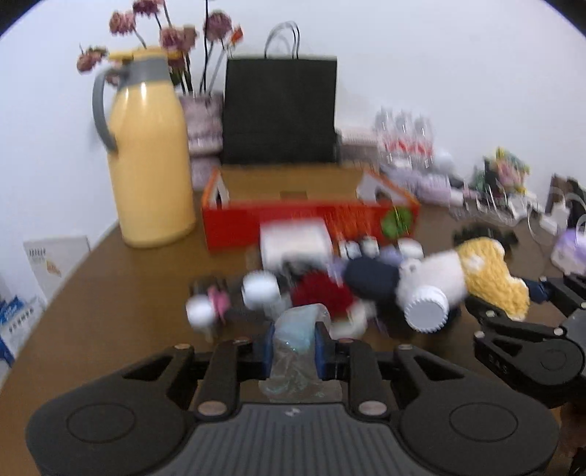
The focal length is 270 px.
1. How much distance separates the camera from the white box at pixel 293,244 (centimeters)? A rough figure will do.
Its depth is about 31cm.
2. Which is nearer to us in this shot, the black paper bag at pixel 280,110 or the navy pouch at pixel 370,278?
Looks like the navy pouch.
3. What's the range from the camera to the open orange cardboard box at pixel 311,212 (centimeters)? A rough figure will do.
Looks like 36cm.
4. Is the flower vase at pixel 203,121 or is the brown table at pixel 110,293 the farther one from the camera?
The flower vase is farther.
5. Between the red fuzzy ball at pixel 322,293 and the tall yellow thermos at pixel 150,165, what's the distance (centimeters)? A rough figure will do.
~29cm
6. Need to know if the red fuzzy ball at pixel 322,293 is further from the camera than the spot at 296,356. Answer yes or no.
Yes.
